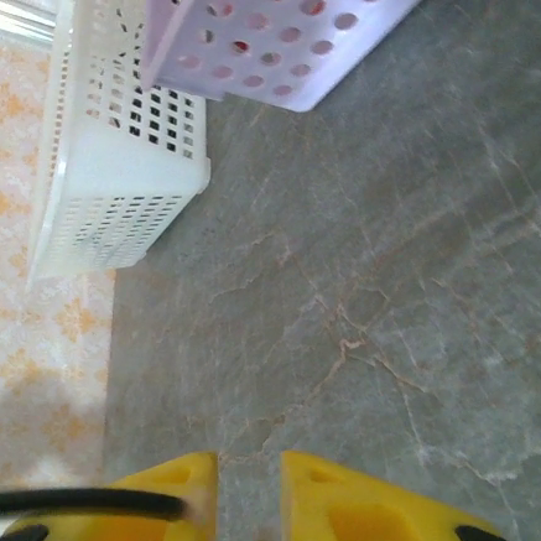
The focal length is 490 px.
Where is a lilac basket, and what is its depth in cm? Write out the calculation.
Pixel: (276, 52)
Endpoints: (142, 55), (365, 55)
Apparent size = 365 - 142 = 223 px
Physical size ~ 9.4 cm
Depth = focal length * physical size / apparent size = 490 * 9.4 / 223 = 20.7 cm
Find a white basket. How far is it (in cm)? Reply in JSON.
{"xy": [123, 149], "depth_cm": 29.7}
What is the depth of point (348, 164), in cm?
20.7
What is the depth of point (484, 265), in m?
0.143
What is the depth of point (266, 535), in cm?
23.0
